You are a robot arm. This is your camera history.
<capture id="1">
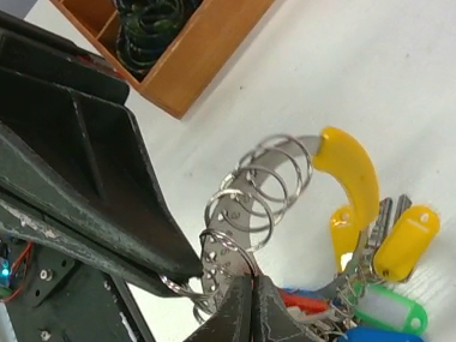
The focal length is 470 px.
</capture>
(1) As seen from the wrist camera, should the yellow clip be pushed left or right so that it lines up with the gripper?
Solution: left
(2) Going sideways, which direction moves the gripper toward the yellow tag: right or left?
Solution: right
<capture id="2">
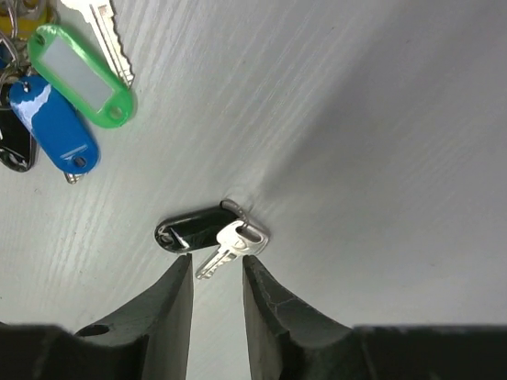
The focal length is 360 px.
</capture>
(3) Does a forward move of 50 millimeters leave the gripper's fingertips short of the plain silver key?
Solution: no
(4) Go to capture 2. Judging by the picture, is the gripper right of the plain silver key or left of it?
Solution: left
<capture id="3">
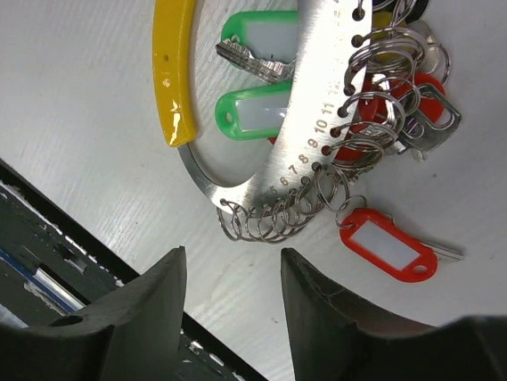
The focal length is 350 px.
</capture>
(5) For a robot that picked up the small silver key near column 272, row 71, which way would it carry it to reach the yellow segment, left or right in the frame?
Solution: left
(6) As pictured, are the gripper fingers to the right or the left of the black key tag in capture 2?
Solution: right
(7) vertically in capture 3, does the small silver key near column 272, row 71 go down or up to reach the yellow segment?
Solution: up
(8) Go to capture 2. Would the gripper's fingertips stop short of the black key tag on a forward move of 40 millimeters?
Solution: no
